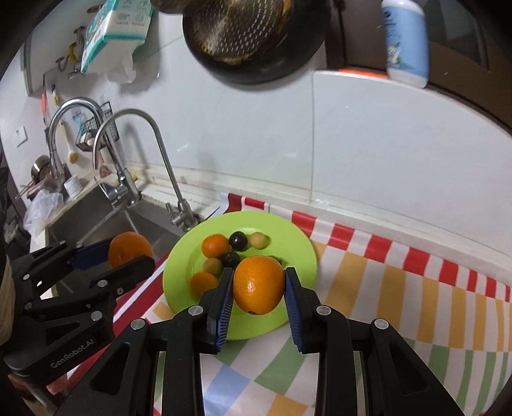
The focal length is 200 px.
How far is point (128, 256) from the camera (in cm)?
12.5
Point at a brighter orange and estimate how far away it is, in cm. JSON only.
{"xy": [258, 280], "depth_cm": 9.8}
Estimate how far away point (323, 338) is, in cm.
6.1
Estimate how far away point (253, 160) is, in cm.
33.0
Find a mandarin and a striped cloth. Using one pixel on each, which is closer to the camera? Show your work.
Mandarin: pixel (215, 245), depth ≈ 27.2 cm
Striped cloth: pixel (399, 288), depth ≈ 21.7 cm
Depths: 21.7 < 27.2
Closer: striped cloth
